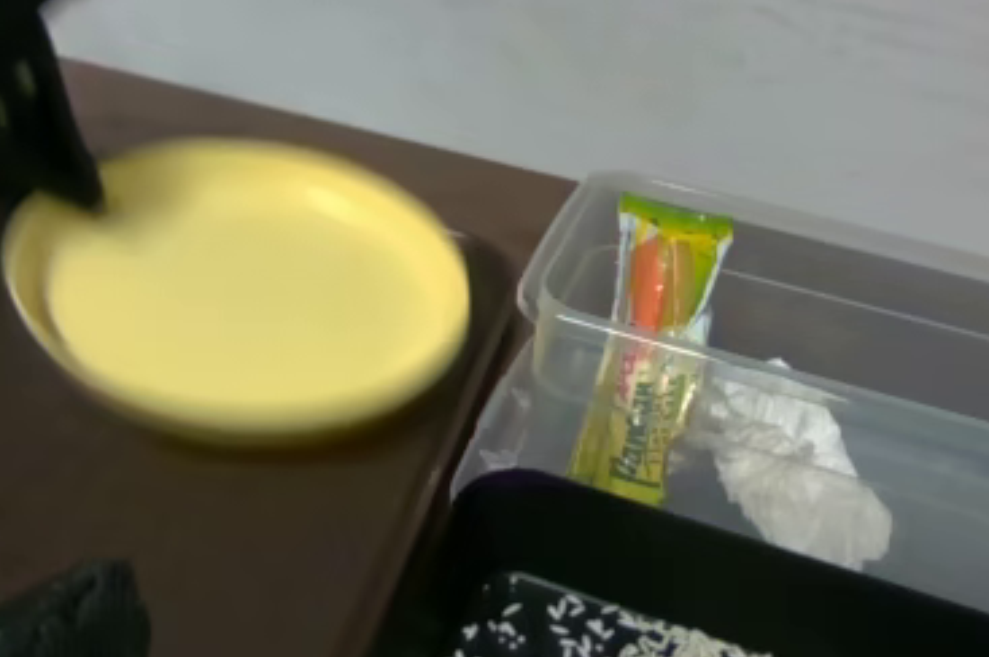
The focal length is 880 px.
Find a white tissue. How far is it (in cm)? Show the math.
Position in the image: (801, 496)
Edge pixels: (734, 503), (841, 440)
Apparent size = √((841 - 734)² + (503 - 440)²) = 124 px
Real size ≈ 4.6 cm
Depth = focal length · real size / apparent size = 880 · 4.6 / 124 = 32.6 cm
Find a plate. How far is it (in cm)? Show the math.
Position in the image: (246, 305)
Edge pixels: (9, 290), (467, 290)
Apparent size = 467 - 9 = 458 px
Real size ≈ 18.6 cm
Depth = focal length · real size / apparent size = 880 · 18.6 / 458 = 35.7 cm
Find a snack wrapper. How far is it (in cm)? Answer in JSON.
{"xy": [677, 240], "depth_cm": 35.0}
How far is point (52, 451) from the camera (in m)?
0.324
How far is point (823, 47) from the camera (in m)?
0.539
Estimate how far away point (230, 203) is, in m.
0.419
